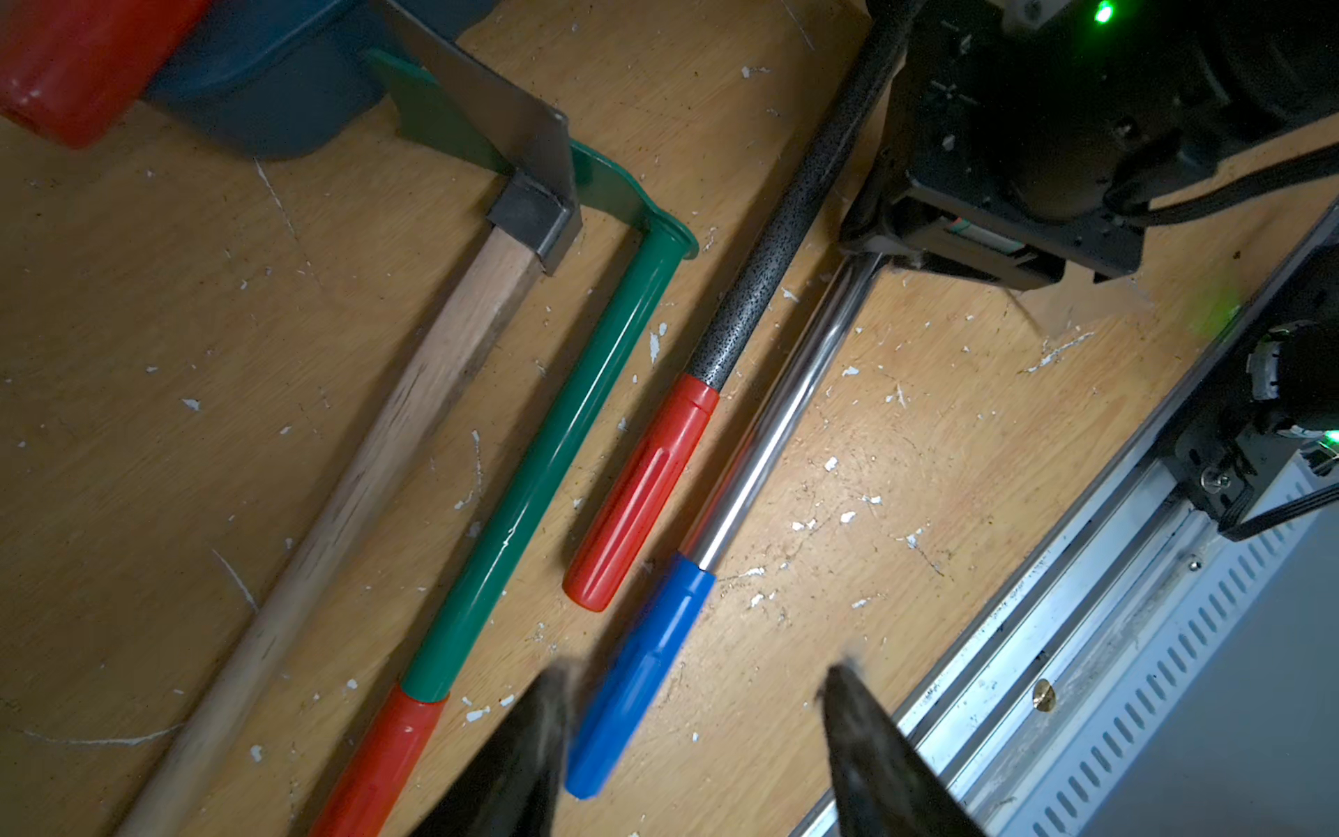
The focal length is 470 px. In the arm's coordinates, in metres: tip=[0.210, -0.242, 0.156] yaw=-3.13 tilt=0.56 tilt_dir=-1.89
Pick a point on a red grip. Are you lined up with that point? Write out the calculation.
Red grip: at (642, 496)
Spot straight below the gripper: (627, 552)
Offset right in the image ≈ 0.007 m
Offset up in the image ≈ 0.025 m
Image right, in the arm's axes = (cos(yaw), sin(yaw)) = (cos(-3.13), sin(-3.13)) = (-1.000, -0.012)
Image up, in the arm's axes = (-sin(yaw), cos(yaw)) = (0.012, -1.000)
Move = offset right × image right + offset up × image up = 0.007 × (-1.000, -0.012) + 0.025 × (0.012, -1.000) = (-0.007, -0.025) m
Goal = tip + move = (0.210, -0.242) + (-0.007, -0.025) = (0.203, -0.267) m
Length of the move = √((-0.007)² + (-0.025)²) = 0.026 m
Lined up (within 0.02 m)? 0.026 ≥ 0.02, so no
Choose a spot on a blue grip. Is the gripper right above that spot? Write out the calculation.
Blue grip: at (644, 653)
Spot straight below the gripper: (627, 552)
Offset right in the image ≈ 0.008 m
Offset up in the image ≈ -0.044 m
Image right, in the arm's axes = (cos(yaw), sin(yaw)) = (cos(-3.13), sin(-3.13)) = (-1.000, -0.012)
Image up, in the arm's axes = (-sin(yaw), cos(yaw)) = (0.012, -1.000)
Move = offset right × image right + offset up × image up = 0.008 × (-1.000, -0.012) + (-0.044) × (0.012, -1.000) = (-0.009, 0.044) m
Goal = tip + move = (0.210, -0.242) + (-0.009, 0.044) = (0.201, -0.198) m
Length of the move = √((-0.009)² + 0.044²) = 0.045 m
Lined up (within 0.02 m)? 0.045 ≥ 0.02, so no
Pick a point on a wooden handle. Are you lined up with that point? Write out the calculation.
Wooden handle: at (404, 404)
Spot straight below the gripper: (627, 552)
Offset right in the image ≈ -0.095 m
Offset up in the image ≈ 0.064 m
Image right, in the arm's axes = (cos(yaw), sin(yaw)) = (cos(-3.13), sin(-3.13)) = (-1.000, -0.012)
Image up, in the arm's axes = (-sin(yaw), cos(yaw)) = (0.012, -1.000)
Move = offset right × image right + offset up × image up = -0.095 × (-1.000, -0.012) + 0.064 × (0.012, -1.000) = (0.096, -0.063) m
Goal = tip + move = (0.210, -0.242) + (0.096, -0.063) = (0.306, -0.305) m
Length of the move = √(0.096² + (-0.063)²) = 0.115 m
Lined up (within 0.02 m)? 0.115 ≥ 0.02, so no
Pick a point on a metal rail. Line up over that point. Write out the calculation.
Metal rail: at (1088, 653)
Spot straight below the gripper: (627, 552)
Offset right in the image ≈ 0.277 m
Offset up in the image ≈ -0.071 m
Image right, in the arm's axes = (cos(yaw), sin(yaw)) = (cos(-3.13), sin(-3.13)) = (-1.000, -0.012)
Image up, in the arm's axes = (-sin(yaw), cos(yaw)) = (0.012, -1.000)
Move = offset right × image right + offset up × image up = 0.277 × (-1.000, -0.012) + (-0.071) × (0.012, -1.000) = (-0.278, 0.068) m
Goal = tip + move = (0.210, -0.242) + (-0.278, 0.068) = (-0.068, -0.174) m
Length of the move = √((-0.278)² + 0.068²) = 0.286 m
Lined up before moving (within 0.02 m)? 0.286 ≥ 0.02, so no
